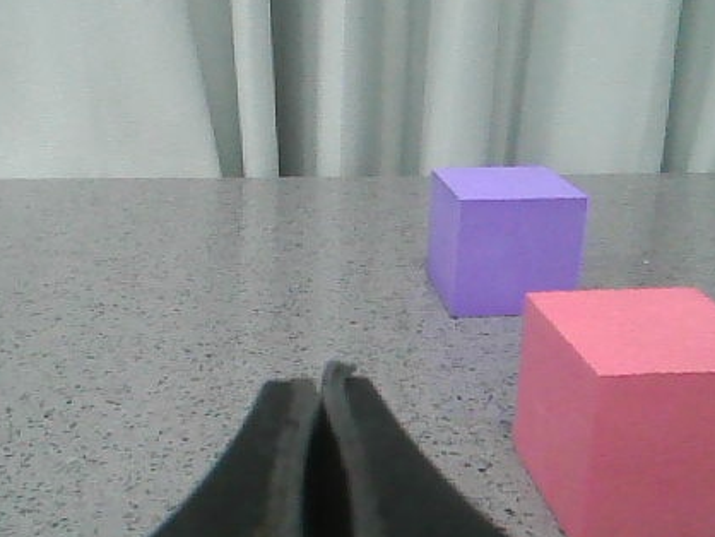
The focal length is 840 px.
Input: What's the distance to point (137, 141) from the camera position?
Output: 0.630m
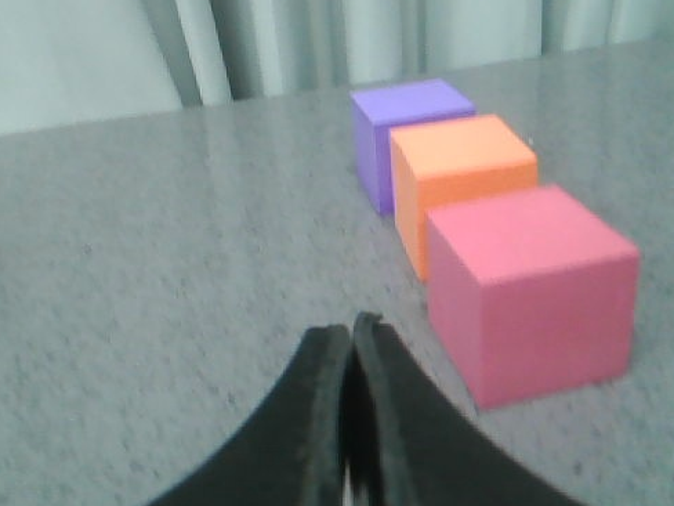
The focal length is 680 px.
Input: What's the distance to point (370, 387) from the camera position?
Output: 0.096m
